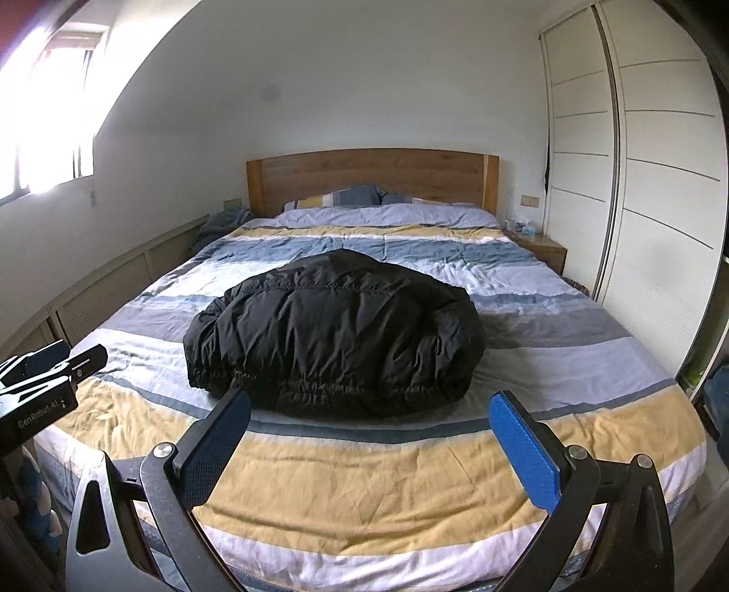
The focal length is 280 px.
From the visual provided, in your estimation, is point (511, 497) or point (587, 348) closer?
point (511, 497)

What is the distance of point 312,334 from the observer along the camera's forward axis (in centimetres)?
35.8

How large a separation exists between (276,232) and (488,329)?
1238 mm

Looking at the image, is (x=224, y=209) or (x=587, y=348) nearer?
(x=587, y=348)

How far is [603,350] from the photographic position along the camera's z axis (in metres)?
0.451

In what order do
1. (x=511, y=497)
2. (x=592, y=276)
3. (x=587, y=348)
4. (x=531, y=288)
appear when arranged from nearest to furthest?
(x=511, y=497), (x=587, y=348), (x=531, y=288), (x=592, y=276)

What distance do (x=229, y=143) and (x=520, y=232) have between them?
7.093 feet

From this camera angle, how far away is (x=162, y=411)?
1.166 ft

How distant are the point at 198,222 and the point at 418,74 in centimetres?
183.8

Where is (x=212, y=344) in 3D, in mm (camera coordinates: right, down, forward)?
(-234, 52, 370)

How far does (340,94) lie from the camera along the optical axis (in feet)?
4.762

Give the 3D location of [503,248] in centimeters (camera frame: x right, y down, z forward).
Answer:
(58.9, -26.8, 111.9)

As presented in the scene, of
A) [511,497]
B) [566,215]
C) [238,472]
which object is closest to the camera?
[511,497]

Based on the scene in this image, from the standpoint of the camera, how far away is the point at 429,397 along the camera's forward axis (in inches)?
13.24

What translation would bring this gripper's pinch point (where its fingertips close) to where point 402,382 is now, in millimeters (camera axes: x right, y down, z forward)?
(39, 53, 205)

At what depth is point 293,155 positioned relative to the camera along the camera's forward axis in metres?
1.631

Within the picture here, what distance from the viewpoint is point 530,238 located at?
162.8 centimetres

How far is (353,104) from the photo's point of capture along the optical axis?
148.7cm

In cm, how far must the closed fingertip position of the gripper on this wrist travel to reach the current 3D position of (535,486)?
8.5

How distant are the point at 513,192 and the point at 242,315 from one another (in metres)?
1.990

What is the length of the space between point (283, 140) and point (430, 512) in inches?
80.11

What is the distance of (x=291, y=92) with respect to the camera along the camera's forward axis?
143.5 centimetres

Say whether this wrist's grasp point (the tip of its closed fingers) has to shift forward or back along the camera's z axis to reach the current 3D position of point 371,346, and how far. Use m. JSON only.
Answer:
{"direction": "forward", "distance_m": 0.219}

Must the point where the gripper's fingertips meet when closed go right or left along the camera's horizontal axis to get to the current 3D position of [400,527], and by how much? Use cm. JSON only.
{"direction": "right", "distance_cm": 3.2}

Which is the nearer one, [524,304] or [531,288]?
[524,304]

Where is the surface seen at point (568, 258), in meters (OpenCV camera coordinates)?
(1.338, -0.342, 1.521)

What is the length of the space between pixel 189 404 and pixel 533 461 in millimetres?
485
